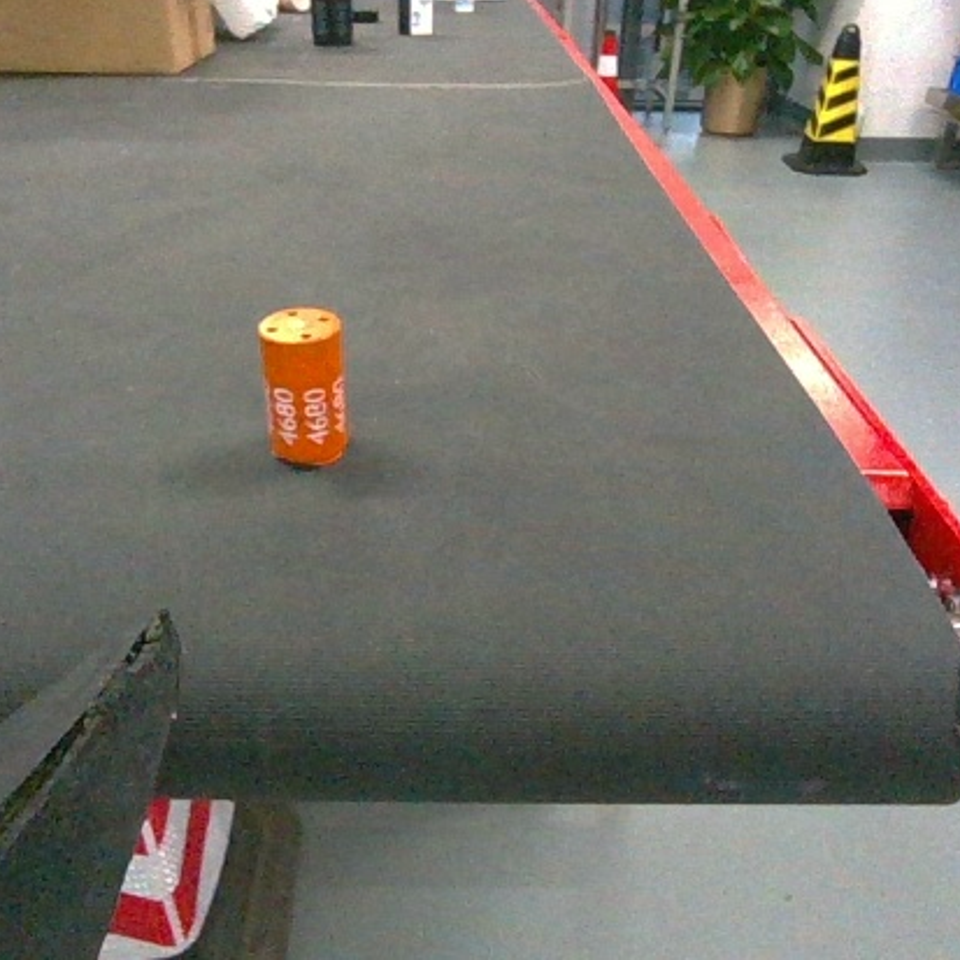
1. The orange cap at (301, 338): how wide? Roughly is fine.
4 centimetres
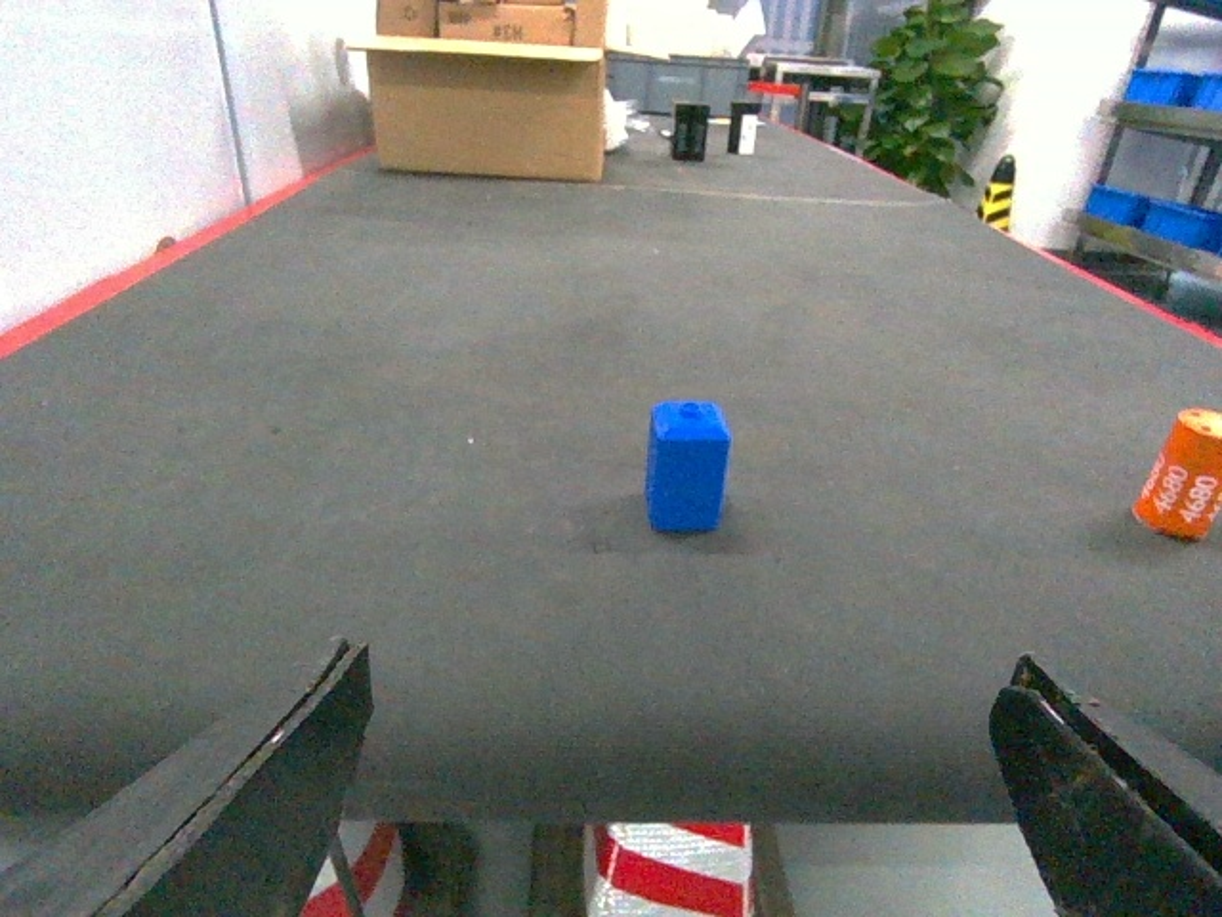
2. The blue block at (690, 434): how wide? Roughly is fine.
5 centimetres
